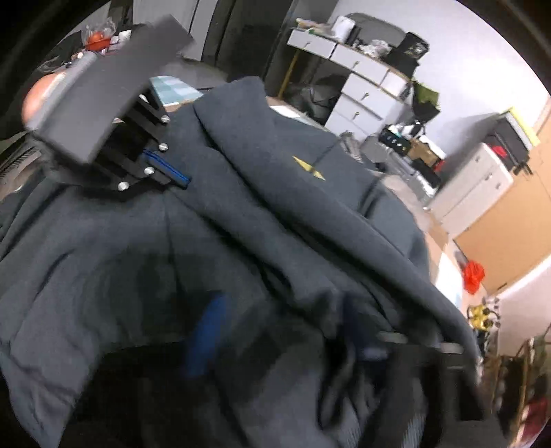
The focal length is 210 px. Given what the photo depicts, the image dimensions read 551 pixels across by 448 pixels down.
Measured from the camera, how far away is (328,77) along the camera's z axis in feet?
4.14

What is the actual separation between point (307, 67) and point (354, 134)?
78.0cm

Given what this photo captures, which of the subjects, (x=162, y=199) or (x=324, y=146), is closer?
(x=162, y=199)

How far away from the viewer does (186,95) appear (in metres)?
0.51

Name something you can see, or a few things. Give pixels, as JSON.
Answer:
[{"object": "yellow logo", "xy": [309, 166]}]

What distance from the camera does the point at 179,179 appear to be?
15.6cm

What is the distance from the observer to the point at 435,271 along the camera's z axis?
286 millimetres

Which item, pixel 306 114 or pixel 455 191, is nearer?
pixel 455 191

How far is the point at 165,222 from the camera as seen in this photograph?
145mm

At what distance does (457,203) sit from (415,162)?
13.86 inches

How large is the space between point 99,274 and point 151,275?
0.04 meters

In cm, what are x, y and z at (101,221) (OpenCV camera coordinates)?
(-13.8, -1.2, 12.0)

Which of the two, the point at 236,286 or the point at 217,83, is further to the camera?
the point at 217,83

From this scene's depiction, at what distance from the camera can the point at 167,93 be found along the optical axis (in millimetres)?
493

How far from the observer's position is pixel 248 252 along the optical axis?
0.15m

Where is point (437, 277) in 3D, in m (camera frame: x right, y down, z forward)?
(0.260, 0.067, 0.281)

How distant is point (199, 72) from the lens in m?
1.51

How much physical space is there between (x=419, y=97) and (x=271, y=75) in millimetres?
1061
